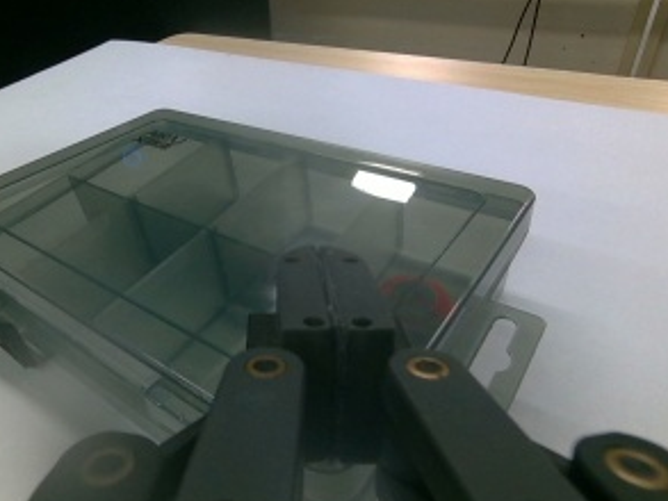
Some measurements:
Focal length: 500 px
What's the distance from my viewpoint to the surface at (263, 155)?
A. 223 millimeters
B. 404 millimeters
A. 223 millimeters
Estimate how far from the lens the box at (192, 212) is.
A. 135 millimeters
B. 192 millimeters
B. 192 millimeters
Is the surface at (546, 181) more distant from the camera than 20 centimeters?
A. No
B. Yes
B. Yes
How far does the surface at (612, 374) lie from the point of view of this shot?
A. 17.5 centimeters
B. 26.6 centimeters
A. 17.5 centimeters
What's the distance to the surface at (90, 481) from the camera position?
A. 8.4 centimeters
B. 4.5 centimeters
B. 4.5 centimeters
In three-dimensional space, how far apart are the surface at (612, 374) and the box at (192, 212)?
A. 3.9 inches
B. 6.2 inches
B. 6.2 inches
